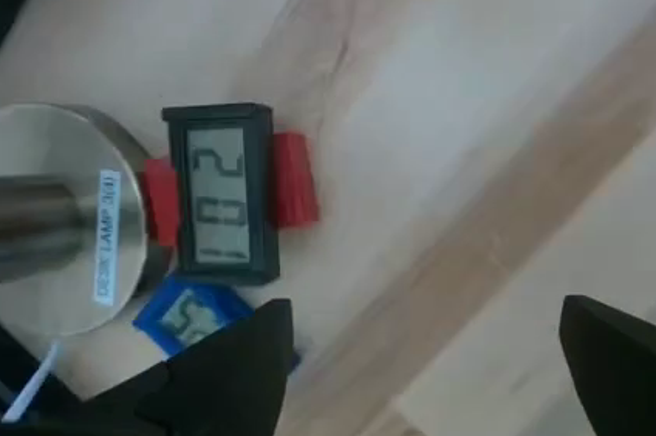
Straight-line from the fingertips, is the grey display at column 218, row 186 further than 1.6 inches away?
Yes
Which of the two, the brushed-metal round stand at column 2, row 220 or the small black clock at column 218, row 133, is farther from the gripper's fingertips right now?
The brushed-metal round stand
